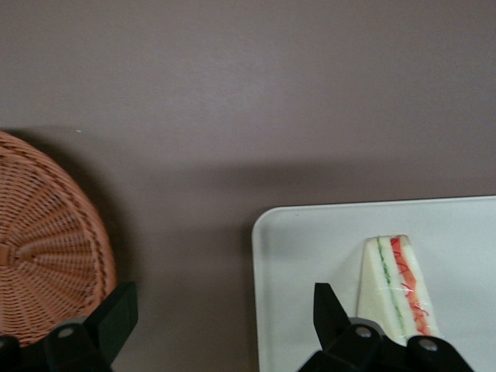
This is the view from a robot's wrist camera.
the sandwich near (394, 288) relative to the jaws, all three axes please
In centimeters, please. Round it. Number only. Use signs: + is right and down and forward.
[16, 7, 14]
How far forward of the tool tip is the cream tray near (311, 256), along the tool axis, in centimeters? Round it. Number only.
18
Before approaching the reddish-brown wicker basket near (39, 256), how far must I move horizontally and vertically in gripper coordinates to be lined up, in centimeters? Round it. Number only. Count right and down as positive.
[-22, 5]
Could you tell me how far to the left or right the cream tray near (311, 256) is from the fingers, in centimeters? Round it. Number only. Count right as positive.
9
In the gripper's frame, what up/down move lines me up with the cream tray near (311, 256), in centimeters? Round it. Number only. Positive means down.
6
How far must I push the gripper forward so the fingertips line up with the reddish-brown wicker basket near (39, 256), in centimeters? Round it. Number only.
17
